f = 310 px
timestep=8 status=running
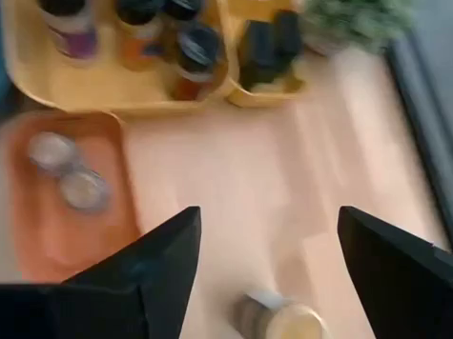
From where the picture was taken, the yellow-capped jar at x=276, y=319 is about 29 centimetres away.
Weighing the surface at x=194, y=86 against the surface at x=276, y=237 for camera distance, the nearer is the surface at x=194, y=86.
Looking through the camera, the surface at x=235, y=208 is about 40 centimetres away.
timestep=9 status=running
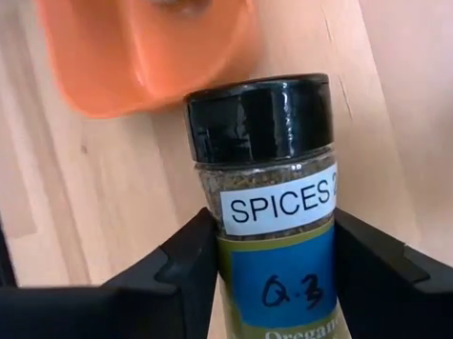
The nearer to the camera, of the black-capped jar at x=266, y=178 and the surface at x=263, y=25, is the black-capped jar at x=266, y=178.
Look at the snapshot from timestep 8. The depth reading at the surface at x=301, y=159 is 44 centimetres.
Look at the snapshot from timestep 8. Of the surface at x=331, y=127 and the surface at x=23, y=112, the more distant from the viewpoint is the surface at x=331, y=127.
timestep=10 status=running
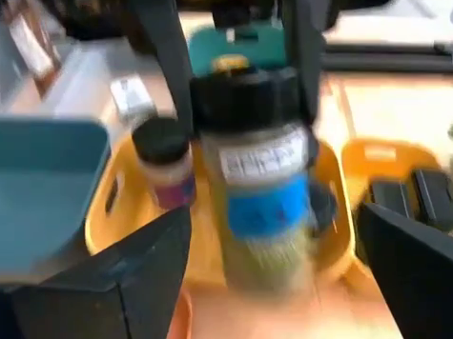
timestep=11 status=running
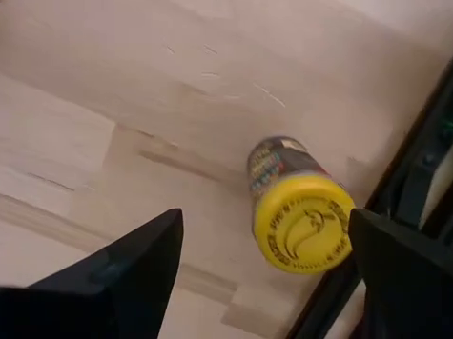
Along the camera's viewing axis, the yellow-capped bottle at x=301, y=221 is 15 centimetres out.
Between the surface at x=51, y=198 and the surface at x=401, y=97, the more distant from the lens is the surface at x=51, y=198.
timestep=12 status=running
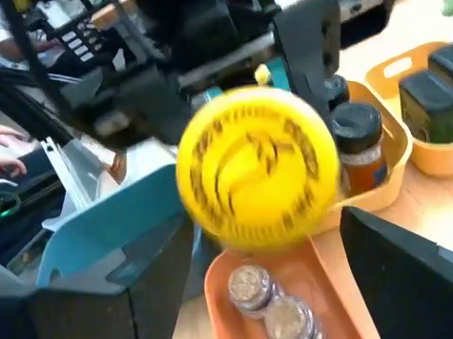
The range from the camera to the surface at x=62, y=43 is 184 centimetres.
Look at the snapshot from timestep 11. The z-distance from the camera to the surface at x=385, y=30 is 22 centimetres.
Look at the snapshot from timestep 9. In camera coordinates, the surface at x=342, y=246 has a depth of 9 centimetres.
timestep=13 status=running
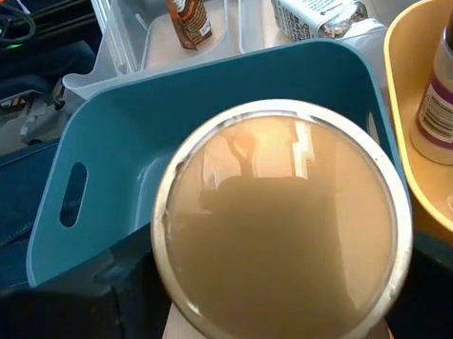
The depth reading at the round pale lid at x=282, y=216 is 8 centimetres.
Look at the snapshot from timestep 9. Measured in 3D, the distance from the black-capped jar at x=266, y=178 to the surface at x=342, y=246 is 3 centimetres.
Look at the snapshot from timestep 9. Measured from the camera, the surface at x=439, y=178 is 16 centimetres away.
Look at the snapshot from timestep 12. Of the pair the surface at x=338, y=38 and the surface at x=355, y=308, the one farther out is the surface at x=355, y=308.
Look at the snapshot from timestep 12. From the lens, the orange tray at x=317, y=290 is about 29 centimetres away.
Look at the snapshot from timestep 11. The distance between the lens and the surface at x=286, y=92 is 24 centimetres.
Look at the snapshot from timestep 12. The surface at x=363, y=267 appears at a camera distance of 9 centimetres.
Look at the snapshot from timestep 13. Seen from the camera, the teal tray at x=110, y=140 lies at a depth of 25 centimetres.
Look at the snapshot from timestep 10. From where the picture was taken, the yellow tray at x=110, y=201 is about 27 centimetres away.
